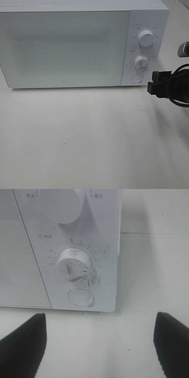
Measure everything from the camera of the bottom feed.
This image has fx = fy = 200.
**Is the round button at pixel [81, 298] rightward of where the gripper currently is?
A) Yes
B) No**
B

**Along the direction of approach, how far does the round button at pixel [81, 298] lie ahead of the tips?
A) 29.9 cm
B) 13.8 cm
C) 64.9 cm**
B

